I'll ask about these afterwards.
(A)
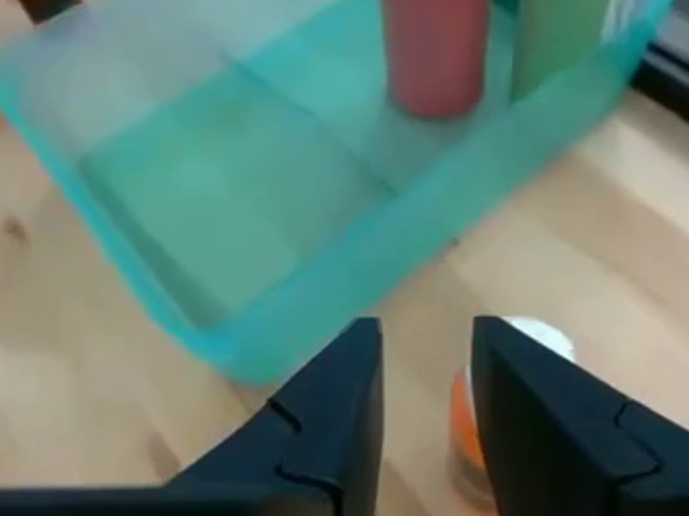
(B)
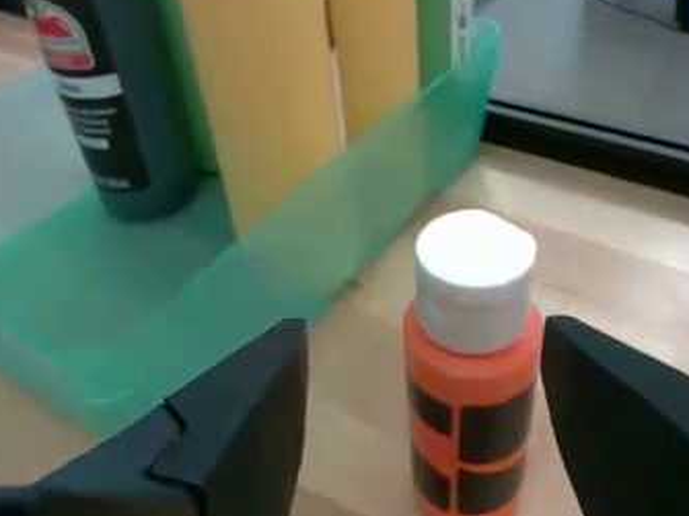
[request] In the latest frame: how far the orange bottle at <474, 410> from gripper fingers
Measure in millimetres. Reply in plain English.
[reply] Something like 55 mm.
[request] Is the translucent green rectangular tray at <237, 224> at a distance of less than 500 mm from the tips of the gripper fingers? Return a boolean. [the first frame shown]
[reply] True
